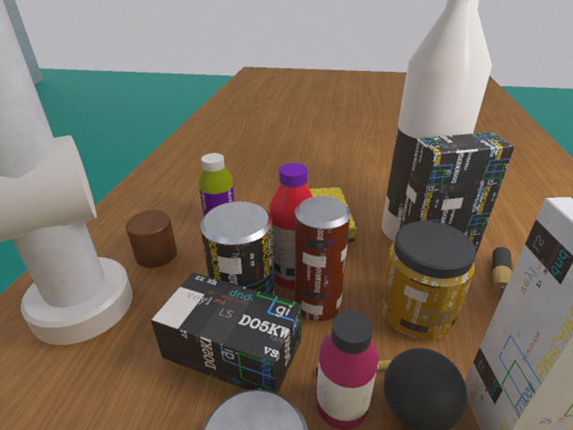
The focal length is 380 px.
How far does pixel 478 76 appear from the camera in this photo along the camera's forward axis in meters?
0.400

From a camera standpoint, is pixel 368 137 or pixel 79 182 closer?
pixel 79 182

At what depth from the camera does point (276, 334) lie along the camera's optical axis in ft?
1.110

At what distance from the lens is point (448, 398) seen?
290 mm

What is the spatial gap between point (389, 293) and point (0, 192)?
0.363 metres

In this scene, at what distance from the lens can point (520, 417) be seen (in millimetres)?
270

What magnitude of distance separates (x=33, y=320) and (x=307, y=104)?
820mm

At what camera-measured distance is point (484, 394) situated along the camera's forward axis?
1.035 feet

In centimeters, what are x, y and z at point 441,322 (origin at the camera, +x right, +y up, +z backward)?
(15.5, -10.8, -38.2)

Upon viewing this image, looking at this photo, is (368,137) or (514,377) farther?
(368,137)

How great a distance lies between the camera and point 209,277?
400mm

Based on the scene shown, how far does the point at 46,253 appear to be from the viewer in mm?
357

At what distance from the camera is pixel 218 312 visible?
360 millimetres

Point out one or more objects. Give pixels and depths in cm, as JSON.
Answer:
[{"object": "can", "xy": [320, 256], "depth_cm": 36.5}, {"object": "battery", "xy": [500, 269], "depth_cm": 46.0}, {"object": "bottle", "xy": [346, 371], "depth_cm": 28.4}, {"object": "box", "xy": [457, 181], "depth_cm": 39.9}]

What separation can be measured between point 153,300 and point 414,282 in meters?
0.293

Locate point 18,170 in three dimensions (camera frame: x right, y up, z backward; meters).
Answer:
(-0.219, 0.036, -0.312)

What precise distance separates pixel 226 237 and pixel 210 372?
0.128 meters

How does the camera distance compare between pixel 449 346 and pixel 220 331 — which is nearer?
pixel 220 331
